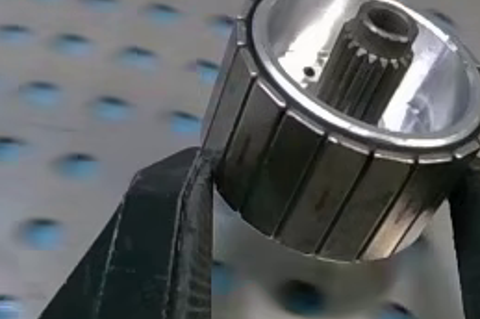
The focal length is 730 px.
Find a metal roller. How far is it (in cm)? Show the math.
Location: (397, 110)
Edges: (280, 241), (400, 2)
Span in pixels = √((400 - 280)² + (241 - 2)²) = 267 px
Actual span ≈ 3.7 cm
Distance from the camera = focal length · actual span / span in pixels = 730 · 3.7 / 267 = 10.1 cm
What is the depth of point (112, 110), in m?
0.140
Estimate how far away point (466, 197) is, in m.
0.094
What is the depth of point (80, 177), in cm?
13.0
